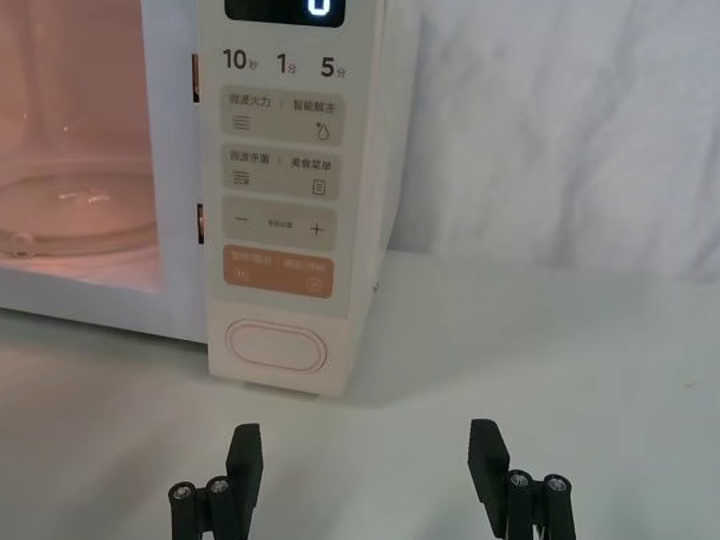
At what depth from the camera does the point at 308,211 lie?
0.834ft

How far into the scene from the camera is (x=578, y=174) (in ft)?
1.871

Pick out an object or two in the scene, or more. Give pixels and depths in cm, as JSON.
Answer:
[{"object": "button", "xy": [274, 348], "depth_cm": 29.2}]

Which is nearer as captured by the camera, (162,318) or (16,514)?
(16,514)

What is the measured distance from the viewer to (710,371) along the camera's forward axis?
15.42 inches

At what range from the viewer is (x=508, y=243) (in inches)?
24.01

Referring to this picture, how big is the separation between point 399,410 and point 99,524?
0.168 m

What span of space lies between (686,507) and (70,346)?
370mm

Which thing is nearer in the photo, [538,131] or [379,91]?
[379,91]

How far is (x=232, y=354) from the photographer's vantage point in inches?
11.72

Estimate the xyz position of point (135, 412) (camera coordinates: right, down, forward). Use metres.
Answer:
(-0.126, 0.080, 0.290)

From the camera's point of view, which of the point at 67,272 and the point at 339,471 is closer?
the point at 339,471

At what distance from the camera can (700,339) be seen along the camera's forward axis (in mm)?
433

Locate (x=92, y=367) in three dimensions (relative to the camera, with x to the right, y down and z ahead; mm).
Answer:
(-167, 61, 321)

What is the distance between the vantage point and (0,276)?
30.7 centimetres

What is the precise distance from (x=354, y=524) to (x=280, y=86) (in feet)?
0.665

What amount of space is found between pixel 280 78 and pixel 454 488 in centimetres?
21.7

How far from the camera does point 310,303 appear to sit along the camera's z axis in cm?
27.6
